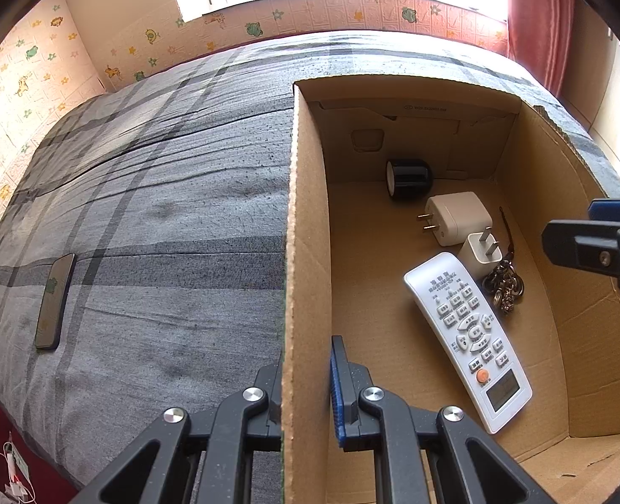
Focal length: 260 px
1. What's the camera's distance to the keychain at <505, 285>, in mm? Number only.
162
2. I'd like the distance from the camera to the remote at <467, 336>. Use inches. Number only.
5.5
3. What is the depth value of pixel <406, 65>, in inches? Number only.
17.4
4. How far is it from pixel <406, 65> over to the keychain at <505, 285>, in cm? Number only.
53.2
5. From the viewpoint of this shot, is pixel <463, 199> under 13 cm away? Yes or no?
no
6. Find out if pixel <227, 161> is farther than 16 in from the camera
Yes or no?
no
